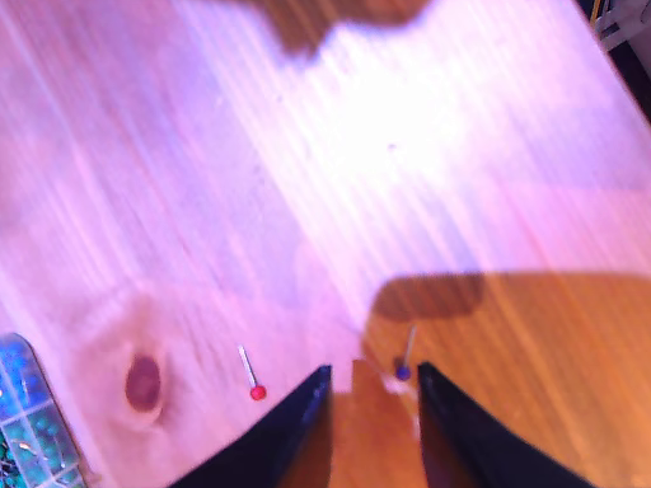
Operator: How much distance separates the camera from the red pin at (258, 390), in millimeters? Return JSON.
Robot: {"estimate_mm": 160}
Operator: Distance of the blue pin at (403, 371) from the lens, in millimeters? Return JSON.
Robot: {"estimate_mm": 150}
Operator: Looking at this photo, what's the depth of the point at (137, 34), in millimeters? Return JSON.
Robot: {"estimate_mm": 164}
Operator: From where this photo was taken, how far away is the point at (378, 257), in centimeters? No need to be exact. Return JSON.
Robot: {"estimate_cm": 15}
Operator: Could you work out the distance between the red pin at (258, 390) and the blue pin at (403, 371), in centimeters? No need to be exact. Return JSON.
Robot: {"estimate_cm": 4}
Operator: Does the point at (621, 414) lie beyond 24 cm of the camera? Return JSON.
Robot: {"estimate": false}
